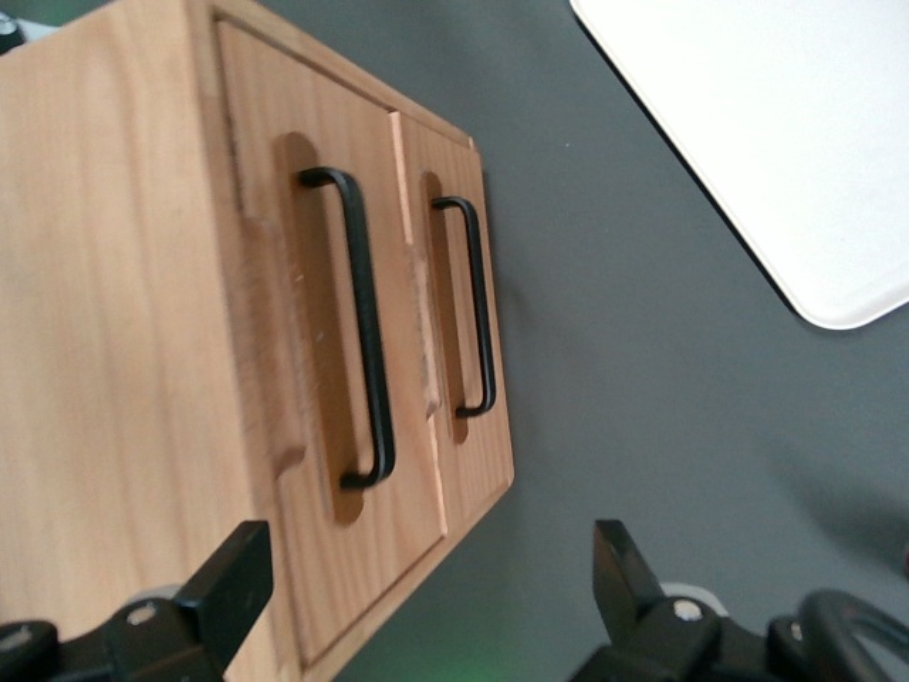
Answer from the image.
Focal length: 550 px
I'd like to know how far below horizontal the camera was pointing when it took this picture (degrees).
64

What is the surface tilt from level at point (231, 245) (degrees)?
85

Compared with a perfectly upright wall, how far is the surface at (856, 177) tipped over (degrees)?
89

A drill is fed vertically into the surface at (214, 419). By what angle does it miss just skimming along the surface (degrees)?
89

